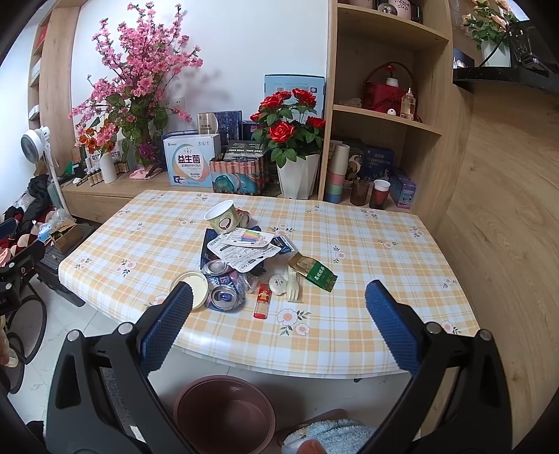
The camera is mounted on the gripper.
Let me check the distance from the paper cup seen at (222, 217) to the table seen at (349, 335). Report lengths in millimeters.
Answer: 380
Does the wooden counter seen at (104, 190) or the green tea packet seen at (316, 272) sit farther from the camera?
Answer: wooden counter
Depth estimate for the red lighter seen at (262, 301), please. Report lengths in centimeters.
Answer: 40.8
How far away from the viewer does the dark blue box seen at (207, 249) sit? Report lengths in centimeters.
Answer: 48.8
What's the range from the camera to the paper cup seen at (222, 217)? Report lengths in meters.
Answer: 0.500
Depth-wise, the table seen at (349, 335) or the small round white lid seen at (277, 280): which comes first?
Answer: table
